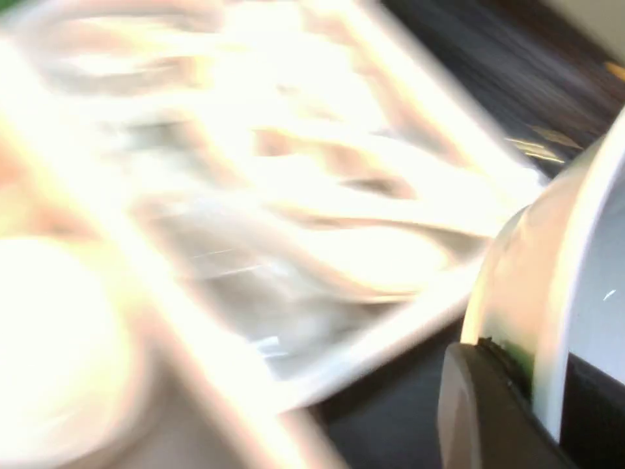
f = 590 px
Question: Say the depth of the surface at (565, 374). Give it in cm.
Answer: 10.2 centimeters

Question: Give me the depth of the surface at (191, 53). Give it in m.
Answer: 0.397 meters

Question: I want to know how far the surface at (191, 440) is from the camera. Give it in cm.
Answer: 37.9 centimeters

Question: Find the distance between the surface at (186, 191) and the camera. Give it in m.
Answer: 0.371 meters

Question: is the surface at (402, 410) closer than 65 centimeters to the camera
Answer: yes

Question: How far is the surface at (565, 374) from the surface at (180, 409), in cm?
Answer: 32.4 centimeters

